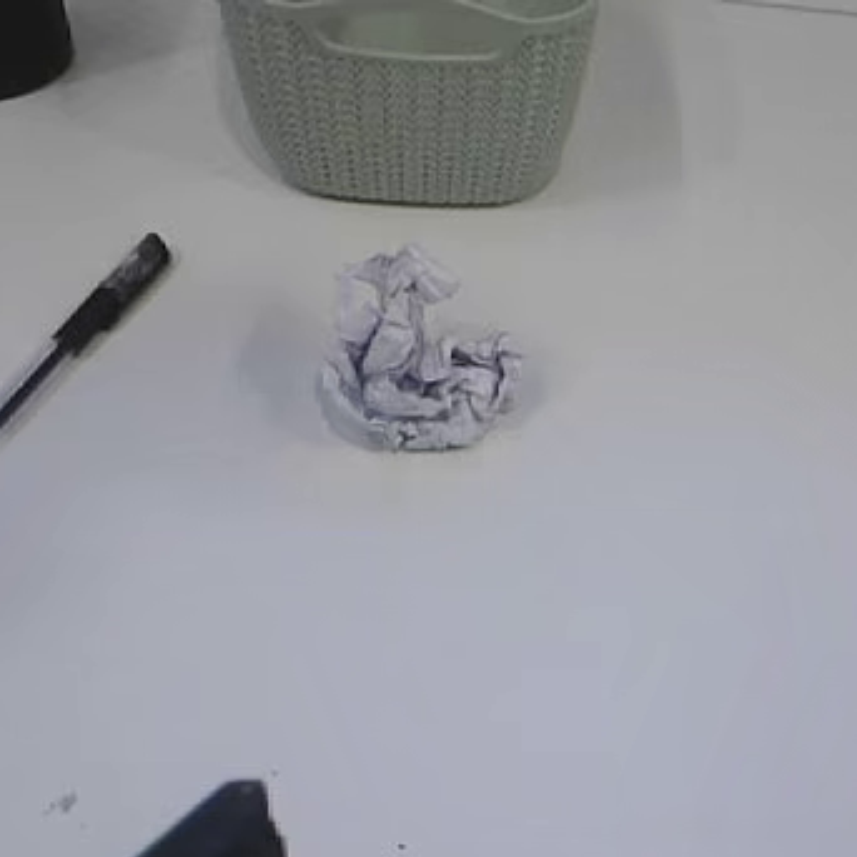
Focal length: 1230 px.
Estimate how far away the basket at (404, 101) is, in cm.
49.4
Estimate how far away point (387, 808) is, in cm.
35.6
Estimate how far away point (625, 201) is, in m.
0.552
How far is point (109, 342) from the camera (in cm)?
46.3
